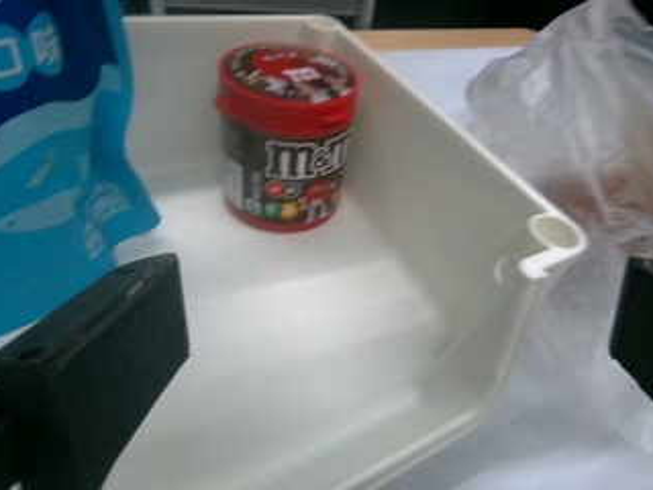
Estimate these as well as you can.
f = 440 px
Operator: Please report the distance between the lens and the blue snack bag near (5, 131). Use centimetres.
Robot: 13.3 cm
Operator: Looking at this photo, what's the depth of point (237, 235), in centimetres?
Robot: 22.9 cm
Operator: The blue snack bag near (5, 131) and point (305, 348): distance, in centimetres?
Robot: 12.7 cm
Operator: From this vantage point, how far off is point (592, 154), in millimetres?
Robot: 157 mm
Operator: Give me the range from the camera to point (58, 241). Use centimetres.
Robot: 16.7 cm
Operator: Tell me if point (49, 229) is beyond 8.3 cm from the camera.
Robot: yes
